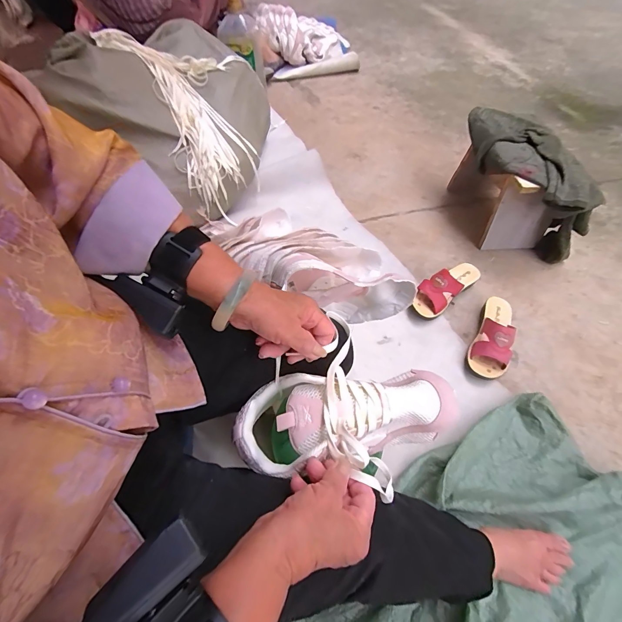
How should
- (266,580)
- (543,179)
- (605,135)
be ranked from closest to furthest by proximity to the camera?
(266,580) < (543,179) < (605,135)

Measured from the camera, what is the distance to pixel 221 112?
95.8cm

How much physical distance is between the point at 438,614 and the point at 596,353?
64.9cm

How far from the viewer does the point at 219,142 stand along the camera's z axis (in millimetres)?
924

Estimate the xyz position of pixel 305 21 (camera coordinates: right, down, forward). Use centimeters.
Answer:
(-2.6, -139.9, 159.4)

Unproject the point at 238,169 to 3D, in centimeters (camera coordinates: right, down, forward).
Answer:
(-20.5, -39.9, 93.4)

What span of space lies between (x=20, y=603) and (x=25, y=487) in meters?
0.060

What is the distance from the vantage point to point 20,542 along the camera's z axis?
17.6 centimetres

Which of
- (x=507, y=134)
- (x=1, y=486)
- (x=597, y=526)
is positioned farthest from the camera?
(x=507, y=134)

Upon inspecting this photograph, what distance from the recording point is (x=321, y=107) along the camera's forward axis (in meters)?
1.408

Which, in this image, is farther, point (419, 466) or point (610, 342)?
point (610, 342)

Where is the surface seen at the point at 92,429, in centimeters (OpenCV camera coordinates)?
(-12.8, 7.0, 19.3)

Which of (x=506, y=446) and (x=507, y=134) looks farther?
(x=507, y=134)

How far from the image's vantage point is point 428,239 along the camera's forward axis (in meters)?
0.980

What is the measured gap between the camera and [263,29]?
1.496 meters

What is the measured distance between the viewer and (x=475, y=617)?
0.485m

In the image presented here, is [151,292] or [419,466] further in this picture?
[419,466]

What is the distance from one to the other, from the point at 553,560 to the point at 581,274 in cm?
71.9

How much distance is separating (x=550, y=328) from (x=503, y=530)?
500mm

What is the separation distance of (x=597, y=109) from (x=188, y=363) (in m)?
2.075

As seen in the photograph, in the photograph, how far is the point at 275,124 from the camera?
52.57 inches

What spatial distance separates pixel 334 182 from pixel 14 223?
3.551ft

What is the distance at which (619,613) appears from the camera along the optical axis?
518 mm
